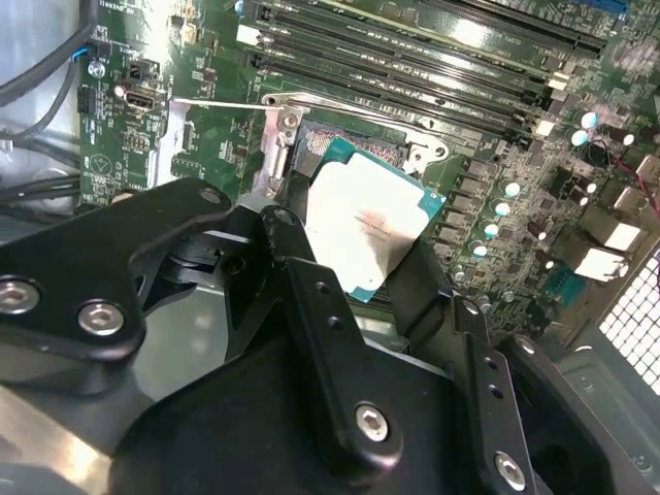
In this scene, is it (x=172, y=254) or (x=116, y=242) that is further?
(x=172, y=254)

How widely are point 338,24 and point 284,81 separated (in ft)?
0.124

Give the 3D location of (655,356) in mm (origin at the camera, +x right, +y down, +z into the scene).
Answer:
(161, 55, 198)

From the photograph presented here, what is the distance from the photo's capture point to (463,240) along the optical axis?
0.820 ft

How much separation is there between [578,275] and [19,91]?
30.2 cm

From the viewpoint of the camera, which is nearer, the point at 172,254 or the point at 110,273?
the point at 110,273

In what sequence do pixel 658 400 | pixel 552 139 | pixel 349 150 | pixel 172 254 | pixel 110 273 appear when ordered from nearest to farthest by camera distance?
pixel 110 273 < pixel 172 254 < pixel 349 150 < pixel 658 400 < pixel 552 139

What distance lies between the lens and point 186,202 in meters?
0.096

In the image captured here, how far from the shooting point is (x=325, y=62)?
7.90 inches

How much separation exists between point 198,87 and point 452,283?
0.187 meters

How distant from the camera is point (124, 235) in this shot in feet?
0.256

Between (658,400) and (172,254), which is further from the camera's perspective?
(658,400)

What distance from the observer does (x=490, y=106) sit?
0.210 m

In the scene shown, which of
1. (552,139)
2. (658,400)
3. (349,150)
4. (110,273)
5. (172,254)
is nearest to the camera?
(110,273)

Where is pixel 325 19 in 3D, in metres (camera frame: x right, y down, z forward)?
(-0.001, -0.107, 0.191)

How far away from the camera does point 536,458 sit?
95 millimetres

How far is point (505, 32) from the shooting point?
7.61 inches

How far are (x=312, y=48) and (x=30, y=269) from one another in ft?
0.565

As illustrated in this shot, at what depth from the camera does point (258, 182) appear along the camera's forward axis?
0.219m

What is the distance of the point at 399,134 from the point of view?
0.717 ft

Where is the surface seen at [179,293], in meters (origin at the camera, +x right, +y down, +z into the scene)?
(-0.036, 0.012, 0.099)

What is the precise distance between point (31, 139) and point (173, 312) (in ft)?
0.430

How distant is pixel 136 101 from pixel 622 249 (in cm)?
26.7
